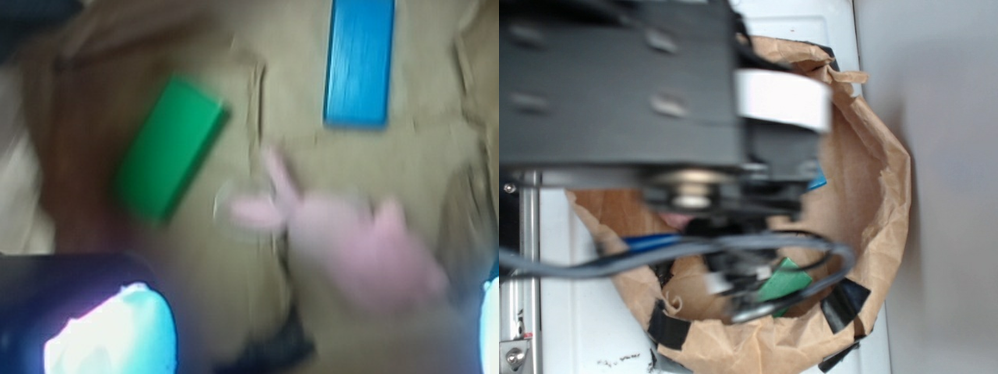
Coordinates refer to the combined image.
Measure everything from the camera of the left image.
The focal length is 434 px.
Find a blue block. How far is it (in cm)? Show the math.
Position in the image: (359, 58)
Edges: (328, 59), (390, 62)
Size in pixels = sqrt((390 - 328)^2 + (62 - 59)^2) = 62 px
Physical size ≈ 2.9 cm
Depth = focal length * physical size / size in pixels = 434 * 2.9 / 62 = 20.3 cm
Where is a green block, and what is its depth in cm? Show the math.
Position in the image: (169, 146)
Edges: (131, 212), (203, 91)
Size in pixels = sqrt((203 - 131)^2 + (212 - 91)^2) = 141 px
Physical size ≈ 6.8 cm
Depth = focal length * physical size / size in pixels = 434 * 6.8 / 141 = 20.9 cm
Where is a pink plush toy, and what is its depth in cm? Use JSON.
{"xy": [354, 234], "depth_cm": 18.2}
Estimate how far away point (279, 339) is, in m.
0.203
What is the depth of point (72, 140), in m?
0.211
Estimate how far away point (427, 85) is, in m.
0.216
